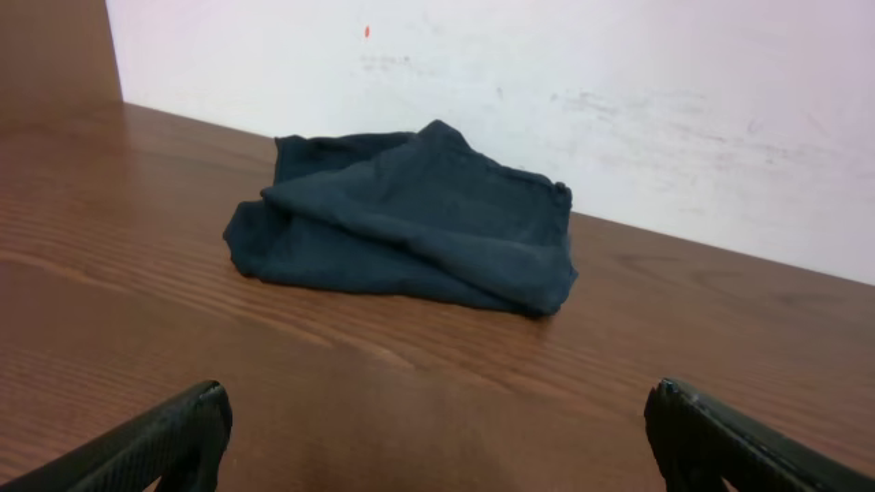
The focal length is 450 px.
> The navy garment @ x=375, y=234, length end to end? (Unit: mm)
Maybe 294 millimeters.
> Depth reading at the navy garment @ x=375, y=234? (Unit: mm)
About 371 millimeters.
